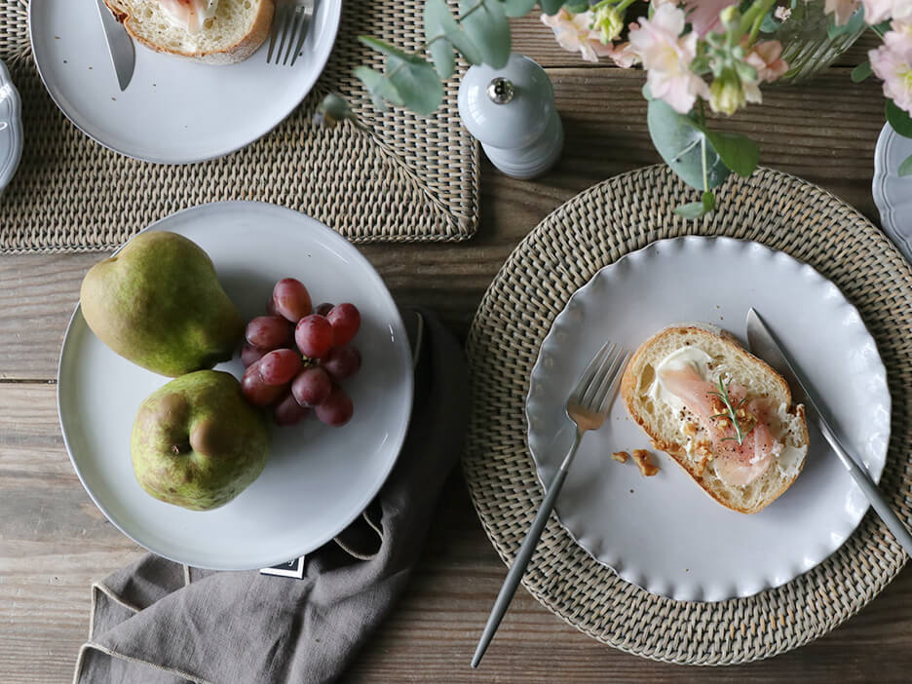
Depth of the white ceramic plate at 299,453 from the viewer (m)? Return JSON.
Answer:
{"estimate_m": 0.624}
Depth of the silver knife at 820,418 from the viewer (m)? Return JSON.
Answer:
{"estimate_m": 0.625}
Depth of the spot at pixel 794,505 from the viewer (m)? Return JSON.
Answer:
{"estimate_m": 0.632}
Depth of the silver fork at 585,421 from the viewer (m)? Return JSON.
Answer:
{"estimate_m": 0.636}
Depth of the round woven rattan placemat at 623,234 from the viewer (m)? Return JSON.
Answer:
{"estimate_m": 0.649}
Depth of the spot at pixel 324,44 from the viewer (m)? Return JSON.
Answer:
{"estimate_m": 0.655}
